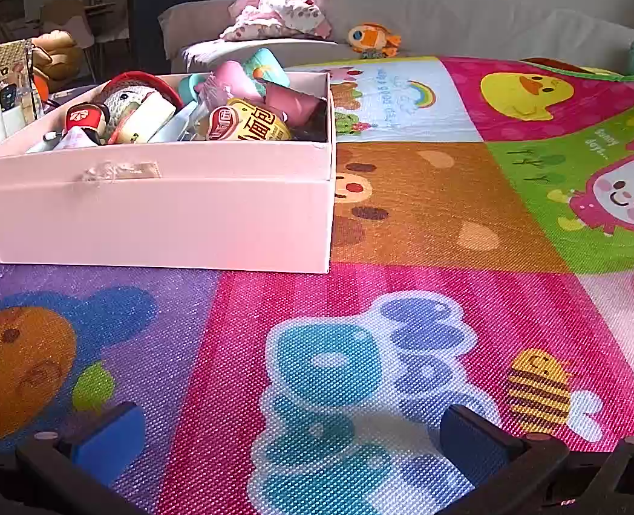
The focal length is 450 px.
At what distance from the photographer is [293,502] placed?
0.12 meters

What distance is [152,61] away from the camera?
2084mm

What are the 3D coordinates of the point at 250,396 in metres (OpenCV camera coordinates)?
(-0.024, 0.050, 0.157)

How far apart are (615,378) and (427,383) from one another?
92 mm

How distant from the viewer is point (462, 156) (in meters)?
0.36

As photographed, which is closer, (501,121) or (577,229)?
(577,229)

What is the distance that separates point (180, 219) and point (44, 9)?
400.1 centimetres

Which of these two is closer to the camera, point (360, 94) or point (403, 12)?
point (360, 94)

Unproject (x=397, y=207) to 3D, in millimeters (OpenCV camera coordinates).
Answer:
(52, -33, 289)

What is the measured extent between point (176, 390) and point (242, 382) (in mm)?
25

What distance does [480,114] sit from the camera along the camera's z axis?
1.384 feet

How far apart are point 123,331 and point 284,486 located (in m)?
0.10

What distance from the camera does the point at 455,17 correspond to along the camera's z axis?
1.21 meters

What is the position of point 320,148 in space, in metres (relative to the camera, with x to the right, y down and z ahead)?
(0.002, -0.046, 0.188)

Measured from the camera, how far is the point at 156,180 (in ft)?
0.64

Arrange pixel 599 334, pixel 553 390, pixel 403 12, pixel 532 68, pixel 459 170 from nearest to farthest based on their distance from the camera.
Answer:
pixel 553 390
pixel 599 334
pixel 459 170
pixel 532 68
pixel 403 12

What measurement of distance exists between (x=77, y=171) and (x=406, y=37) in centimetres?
146.2

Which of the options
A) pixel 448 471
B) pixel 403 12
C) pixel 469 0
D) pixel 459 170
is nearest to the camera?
pixel 448 471

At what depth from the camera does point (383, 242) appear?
251 millimetres

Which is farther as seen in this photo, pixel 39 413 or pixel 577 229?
pixel 577 229

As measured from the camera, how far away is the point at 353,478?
129 millimetres

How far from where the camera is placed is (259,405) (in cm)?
15.3

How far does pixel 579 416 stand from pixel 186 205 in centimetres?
19.2
